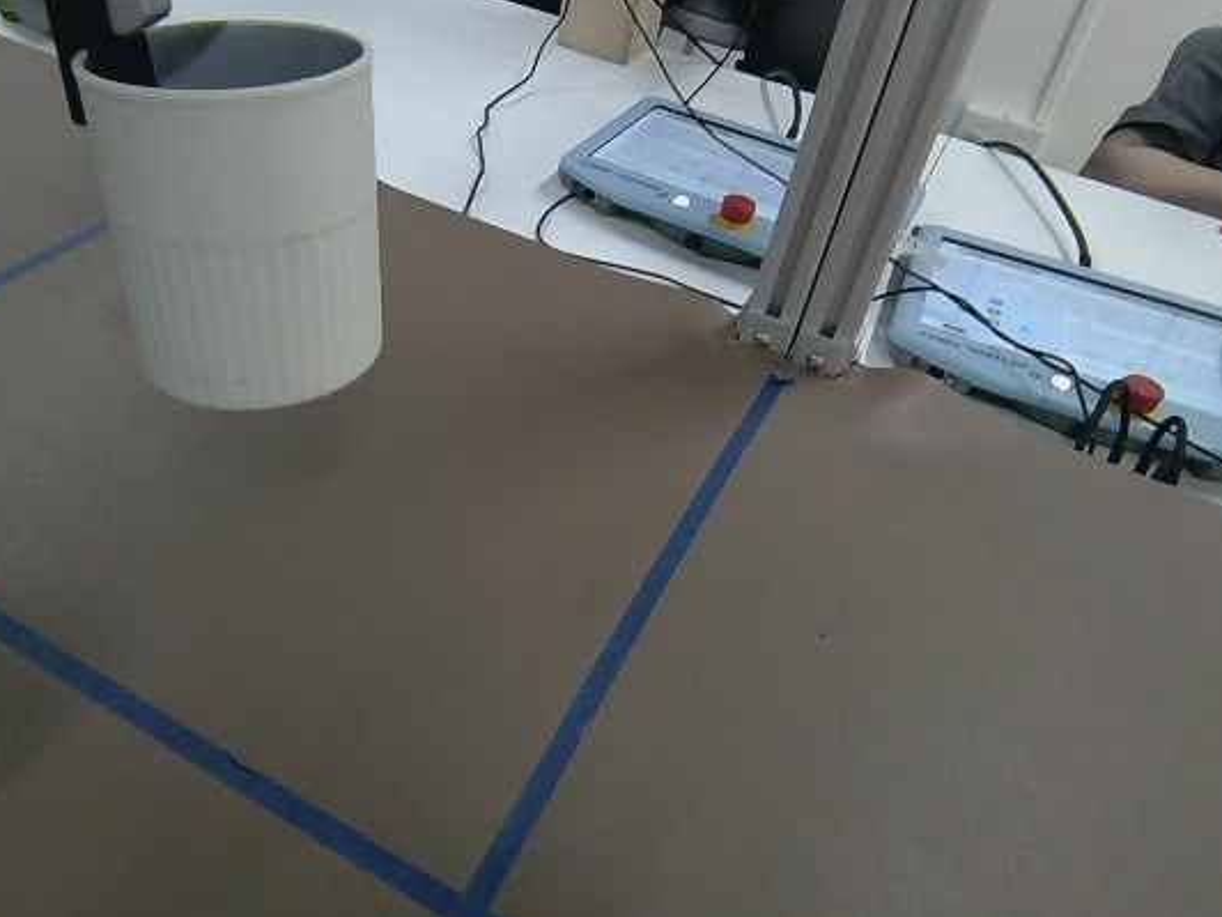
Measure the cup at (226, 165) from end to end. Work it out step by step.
Real size: about 13.4 cm
Edge pixels: (221, 21), (236, 407)
Size in pixels = sqrt((236 - 221)^2 + (407 - 21)^2) = 386 px
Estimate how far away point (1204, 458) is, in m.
0.733
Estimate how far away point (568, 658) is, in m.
0.436
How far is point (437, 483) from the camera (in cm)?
50.9
